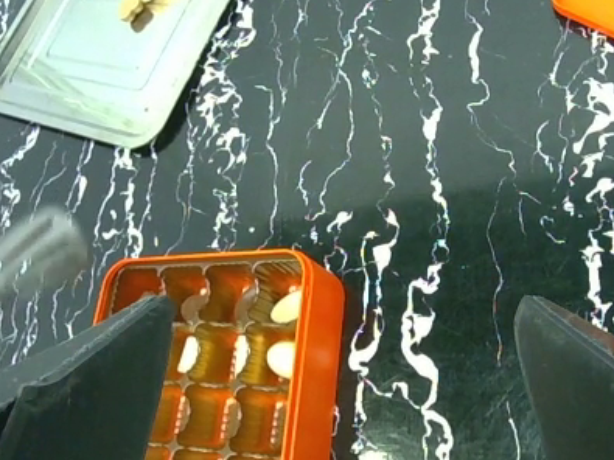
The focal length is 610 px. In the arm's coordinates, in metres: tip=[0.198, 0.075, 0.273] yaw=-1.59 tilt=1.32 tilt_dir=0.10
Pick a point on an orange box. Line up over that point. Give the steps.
Orange box: pixel (240, 453)
Going straight down, the gripper lands at: (532, 426)
Gap right in the image ~ -0.187 m
Gap up in the image ~ -0.010 m
Image right, in the arm's axes = (cos(yaw), sin(yaw)) = (cos(-1.59), sin(-1.59)) = (-0.019, -1.000)
Image up, in the arm's axes = (-sin(yaw), cos(yaw)) = (1.000, -0.019)
Move = gap right * image right + gap up * image up = -0.187 * (-0.019, -1.000) + (-0.010) * (1.000, -0.019) = (-0.006, 0.187) m
New position = tip + move = (0.198, 0.075) + (-0.006, 0.187) = (0.192, 0.262) m
Distance to move = sqrt((-0.006)**2 + 0.187**2) = 0.187 m
Lined up before the move (within 0.02 m)? 0.187 >= 0.02, so no
